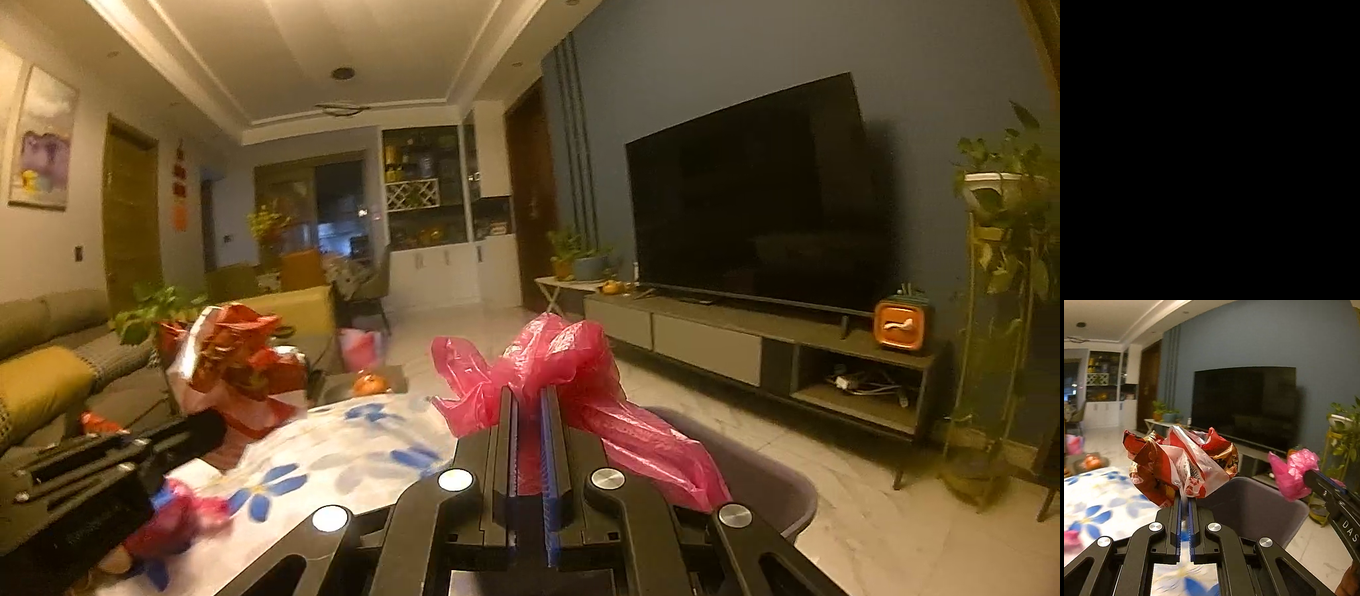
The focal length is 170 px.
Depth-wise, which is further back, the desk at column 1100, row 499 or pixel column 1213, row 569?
desk at column 1100, row 499
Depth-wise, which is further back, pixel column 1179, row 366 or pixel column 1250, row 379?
pixel column 1179, row 366
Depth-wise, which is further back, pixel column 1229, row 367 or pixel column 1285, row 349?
pixel column 1229, row 367
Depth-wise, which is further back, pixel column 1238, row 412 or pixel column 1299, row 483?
pixel column 1238, row 412
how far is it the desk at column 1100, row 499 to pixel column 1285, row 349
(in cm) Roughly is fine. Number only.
196
